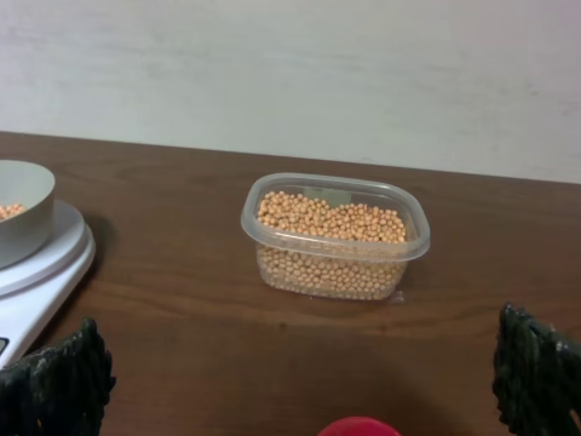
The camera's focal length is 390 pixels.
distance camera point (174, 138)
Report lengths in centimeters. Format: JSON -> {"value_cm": 60.9}
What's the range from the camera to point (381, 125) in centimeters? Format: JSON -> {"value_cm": 58.8}
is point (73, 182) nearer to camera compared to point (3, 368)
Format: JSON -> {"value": false}
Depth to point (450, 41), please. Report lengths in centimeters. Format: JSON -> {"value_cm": 52.6}
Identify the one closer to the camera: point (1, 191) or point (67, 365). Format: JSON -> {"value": "point (67, 365)"}
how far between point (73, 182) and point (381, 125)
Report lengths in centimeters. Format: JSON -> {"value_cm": 43.3}
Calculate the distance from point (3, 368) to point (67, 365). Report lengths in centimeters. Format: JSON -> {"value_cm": 22.5}
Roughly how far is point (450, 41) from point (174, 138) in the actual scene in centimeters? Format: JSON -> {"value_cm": 42.1}
